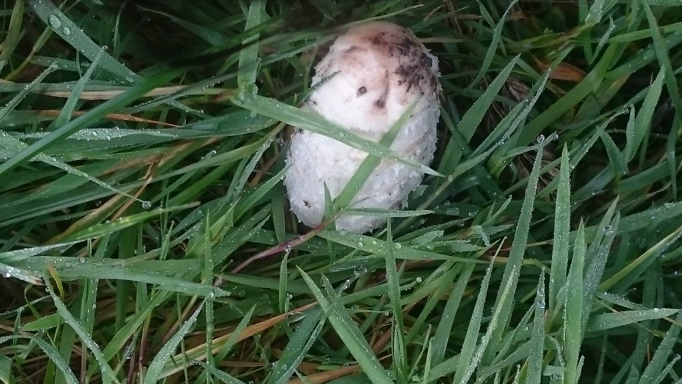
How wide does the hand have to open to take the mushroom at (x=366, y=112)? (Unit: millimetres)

50 millimetres

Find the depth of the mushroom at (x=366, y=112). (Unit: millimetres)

254 millimetres

